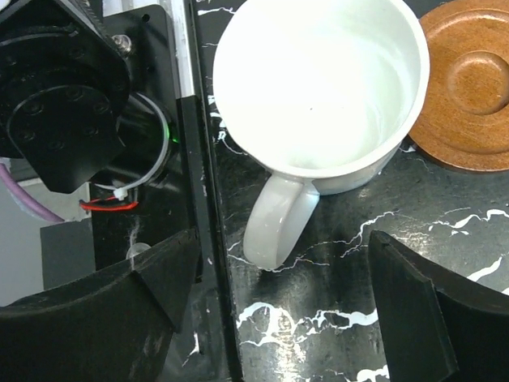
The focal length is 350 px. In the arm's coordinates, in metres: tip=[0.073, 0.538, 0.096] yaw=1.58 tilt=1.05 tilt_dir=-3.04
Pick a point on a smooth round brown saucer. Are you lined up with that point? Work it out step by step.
Smooth round brown saucer: pixel (504, 89)
Going straight down, the gripper lands at: (280, 238)
Gap right in the picture: about 0.126 m
Gap up in the picture: about 0.091 m
Picture right, in the arm's axes = (cos(yaw), sin(yaw)) = (cos(1.58), sin(1.58)) = (-0.009, 1.000)
Picture up, in the arm's axes = (-sin(yaw), cos(yaw)) = (-1.000, -0.009)
Move = gap right * picture right + gap up * picture up = 0.126 * (-0.009, 1.000) + 0.091 * (-1.000, -0.009) = (-0.092, 0.125) m
Goal = tip + move = (0.073, 0.538) + (-0.092, 0.125) = (-0.019, 0.663) m
Length of the move = sqrt((-0.092)^2 + 0.125^2) = 0.155 m
Lined up (within 0.02 m)? 0.155 >= 0.02, so no
